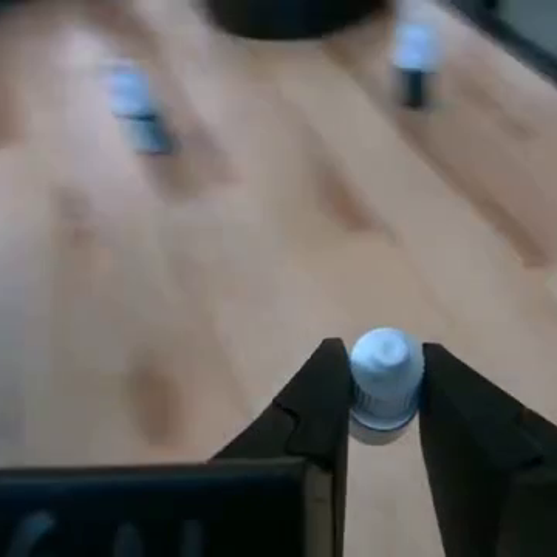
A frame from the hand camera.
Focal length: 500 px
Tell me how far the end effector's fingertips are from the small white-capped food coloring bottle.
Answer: 1.9 cm
